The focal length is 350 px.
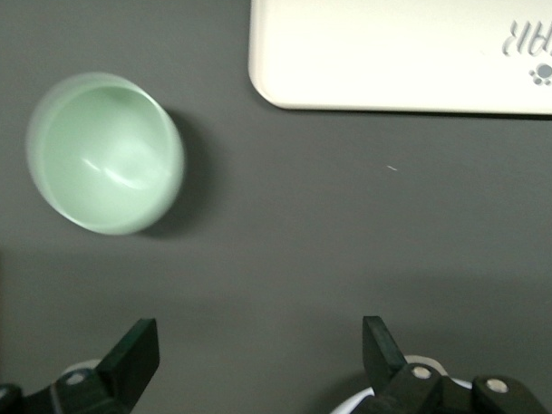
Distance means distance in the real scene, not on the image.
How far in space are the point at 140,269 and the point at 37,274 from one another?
0.393 ft

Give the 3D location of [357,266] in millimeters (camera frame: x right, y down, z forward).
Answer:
(82, 60, 349)

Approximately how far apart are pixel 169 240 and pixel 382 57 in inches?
10.89

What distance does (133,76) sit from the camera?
35.9 centimetres

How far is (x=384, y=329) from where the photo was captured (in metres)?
0.135

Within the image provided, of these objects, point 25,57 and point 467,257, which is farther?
point 25,57

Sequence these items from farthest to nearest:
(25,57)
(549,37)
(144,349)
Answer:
(25,57) → (549,37) → (144,349)

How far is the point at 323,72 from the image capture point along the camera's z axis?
333mm

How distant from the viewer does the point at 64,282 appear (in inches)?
15.26

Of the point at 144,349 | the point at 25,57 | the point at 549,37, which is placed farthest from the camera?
the point at 25,57

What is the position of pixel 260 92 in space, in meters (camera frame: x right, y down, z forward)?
(-0.015, -0.109, 0.335)

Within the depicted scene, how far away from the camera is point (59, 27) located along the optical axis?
0.365 meters

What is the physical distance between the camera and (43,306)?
39.3 centimetres

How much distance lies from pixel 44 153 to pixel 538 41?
45.8cm

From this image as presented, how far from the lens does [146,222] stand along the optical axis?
0.318 metres

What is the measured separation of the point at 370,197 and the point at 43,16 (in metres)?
0.383

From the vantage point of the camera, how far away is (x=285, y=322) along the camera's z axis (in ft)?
1.189

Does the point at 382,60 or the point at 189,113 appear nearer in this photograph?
the point at 382,60

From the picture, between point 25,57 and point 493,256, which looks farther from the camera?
point 25,57

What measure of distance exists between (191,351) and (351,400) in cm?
17.1

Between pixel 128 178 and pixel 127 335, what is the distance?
26.2 centimetres

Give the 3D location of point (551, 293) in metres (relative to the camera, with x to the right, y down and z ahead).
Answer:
(0.266, 0.083, 0.330)

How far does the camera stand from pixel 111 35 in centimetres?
35.9
